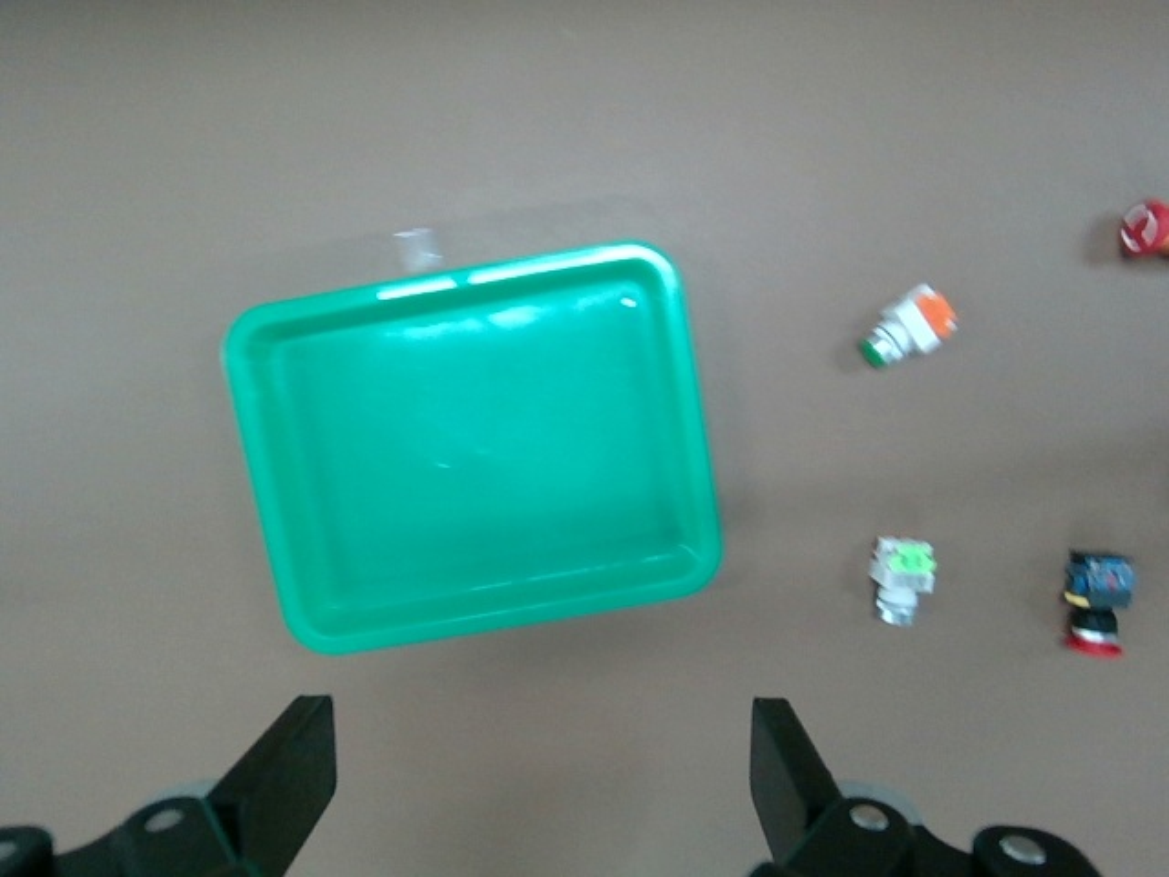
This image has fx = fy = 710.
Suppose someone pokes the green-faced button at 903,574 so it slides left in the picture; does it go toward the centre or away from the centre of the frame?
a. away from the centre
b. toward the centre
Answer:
b
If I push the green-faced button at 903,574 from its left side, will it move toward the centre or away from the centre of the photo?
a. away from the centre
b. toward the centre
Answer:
a
